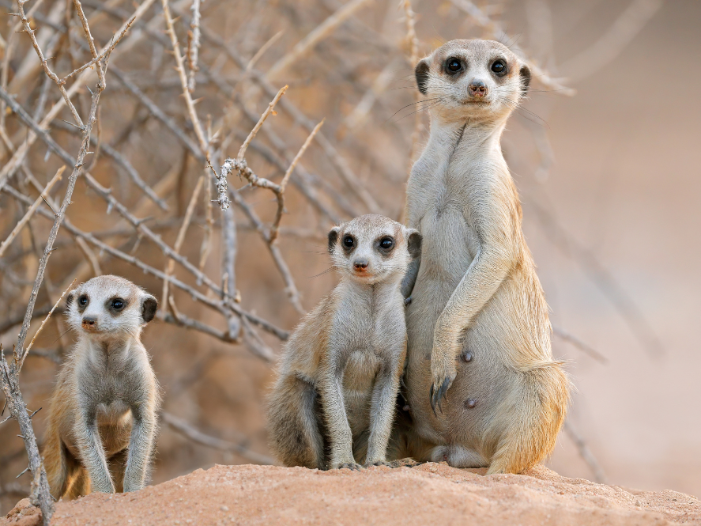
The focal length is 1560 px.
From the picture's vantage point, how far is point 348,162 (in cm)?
1636

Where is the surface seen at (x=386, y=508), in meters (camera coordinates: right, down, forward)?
(0.11, 0.74, 4.72)

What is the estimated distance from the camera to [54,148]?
275 inches

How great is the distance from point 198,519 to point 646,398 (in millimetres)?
17004

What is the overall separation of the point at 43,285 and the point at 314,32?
284cm

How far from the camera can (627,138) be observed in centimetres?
2544

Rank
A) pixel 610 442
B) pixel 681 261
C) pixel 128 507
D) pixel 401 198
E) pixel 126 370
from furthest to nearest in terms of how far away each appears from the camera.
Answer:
pixel 681 261 → pixel 610 442 → pixel 401 198 → pixel 126 370 → pixel 128 507

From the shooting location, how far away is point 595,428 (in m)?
19.7

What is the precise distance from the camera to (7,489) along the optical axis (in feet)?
30.1

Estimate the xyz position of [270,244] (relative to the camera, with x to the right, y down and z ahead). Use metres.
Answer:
(-0.38, -0.09, 7.48)

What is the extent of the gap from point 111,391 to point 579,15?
18224 mm

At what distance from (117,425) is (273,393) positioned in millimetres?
843

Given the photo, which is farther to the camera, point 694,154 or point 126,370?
point 694,154

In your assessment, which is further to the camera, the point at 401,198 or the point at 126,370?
the point at 401,198

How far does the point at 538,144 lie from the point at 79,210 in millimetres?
7019

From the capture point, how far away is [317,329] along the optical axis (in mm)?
6686

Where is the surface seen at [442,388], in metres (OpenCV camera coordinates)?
(0.39, 0.53, 6.56)

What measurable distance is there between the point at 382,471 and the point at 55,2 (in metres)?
4.81

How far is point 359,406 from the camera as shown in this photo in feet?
21.8

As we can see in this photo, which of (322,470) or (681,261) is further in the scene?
(681,261)

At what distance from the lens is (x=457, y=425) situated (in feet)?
22.2

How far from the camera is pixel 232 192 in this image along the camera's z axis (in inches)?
295

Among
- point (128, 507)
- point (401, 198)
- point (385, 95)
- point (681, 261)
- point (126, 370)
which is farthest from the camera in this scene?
point (681, 261)
